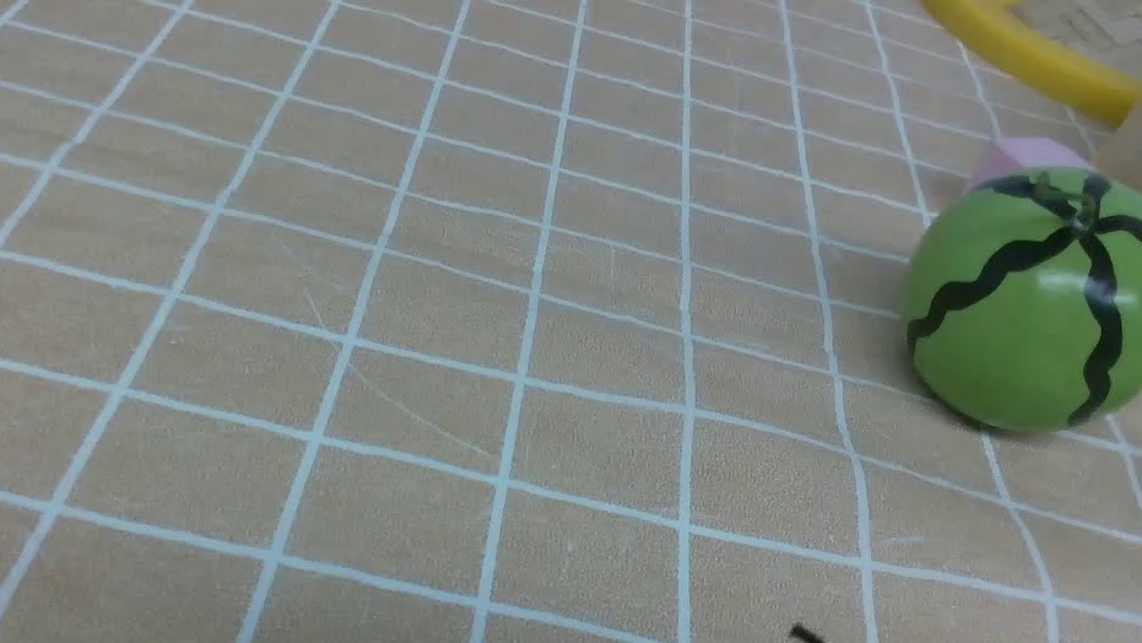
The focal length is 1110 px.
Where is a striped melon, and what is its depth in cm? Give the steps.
Position in the image: (1050, 308)
Opposite edges: (1009, 174), (1078, 423)
Size in pixels = √((1078 − 1009)² + (423 − 174)²) = 258 px
Real size ≈ 7.2 cm
Distance from the camera = focal length × real size / size in pixels = 1110 × 7.2 / 258 = 31.0 cm
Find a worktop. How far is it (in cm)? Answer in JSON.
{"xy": [204, 492], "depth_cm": 25.2}
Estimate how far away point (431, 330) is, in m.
0.31
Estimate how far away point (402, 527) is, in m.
0.26
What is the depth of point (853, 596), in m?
0.28
